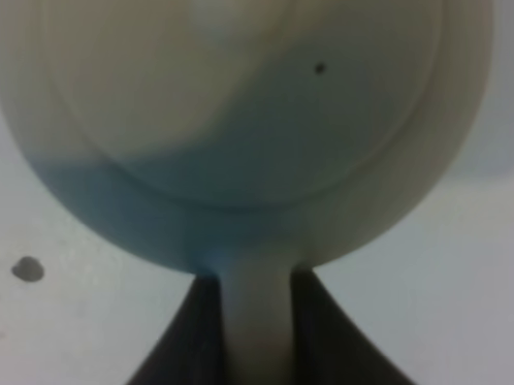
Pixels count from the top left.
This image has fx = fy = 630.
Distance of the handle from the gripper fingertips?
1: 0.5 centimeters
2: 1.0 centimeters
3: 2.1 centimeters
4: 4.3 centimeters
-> 3: 2.1 centimeters
